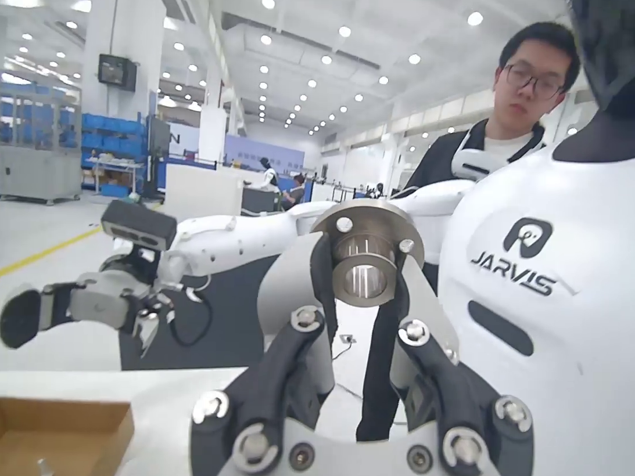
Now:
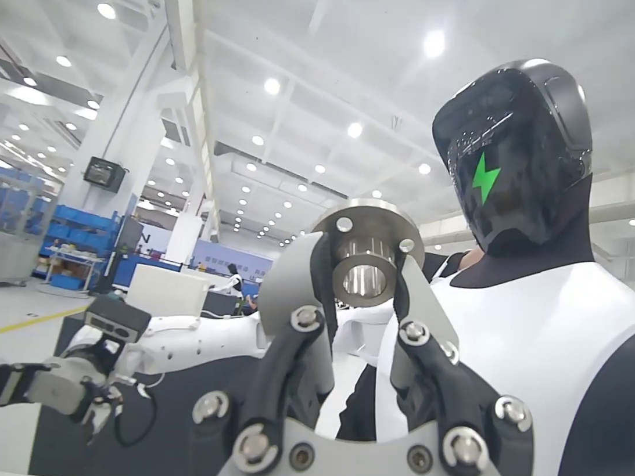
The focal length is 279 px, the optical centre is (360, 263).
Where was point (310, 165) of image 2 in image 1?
[333, 28]
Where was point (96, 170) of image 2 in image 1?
[109, 70]
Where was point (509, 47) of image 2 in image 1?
out of view
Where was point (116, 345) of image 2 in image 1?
[152, 252]
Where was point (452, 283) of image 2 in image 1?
[555, 154]
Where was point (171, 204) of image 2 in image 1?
[191, 97]
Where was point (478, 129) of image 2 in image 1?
out of view
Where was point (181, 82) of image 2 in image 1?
out of view
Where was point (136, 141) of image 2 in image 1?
[138, 27]
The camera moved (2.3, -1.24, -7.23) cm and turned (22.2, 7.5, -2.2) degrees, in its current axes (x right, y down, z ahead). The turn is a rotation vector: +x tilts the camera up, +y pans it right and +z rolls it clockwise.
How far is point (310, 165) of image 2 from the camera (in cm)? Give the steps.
In image 1: (333, 28)
Lens distortion: too large to triangulate
Depth by eye ~ 711.9 cm
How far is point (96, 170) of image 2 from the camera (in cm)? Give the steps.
In image 1: (109, 70)
Lens distortion: too large to triangulate
Depth by eye ~ 480.9 cm
